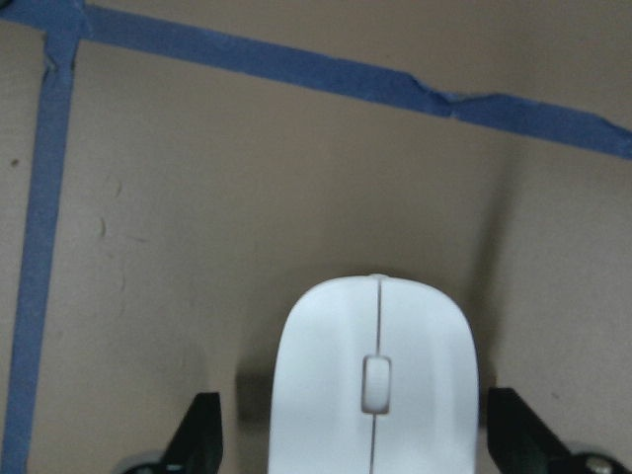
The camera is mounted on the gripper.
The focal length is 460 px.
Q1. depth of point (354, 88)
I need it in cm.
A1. 13.4

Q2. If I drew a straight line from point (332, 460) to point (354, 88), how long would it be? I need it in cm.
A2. 10.6

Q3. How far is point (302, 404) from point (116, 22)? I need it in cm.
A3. 12.3

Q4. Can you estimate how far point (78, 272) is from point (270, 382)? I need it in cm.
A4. 7.2

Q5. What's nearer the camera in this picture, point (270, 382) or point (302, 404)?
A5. point (302, 404)

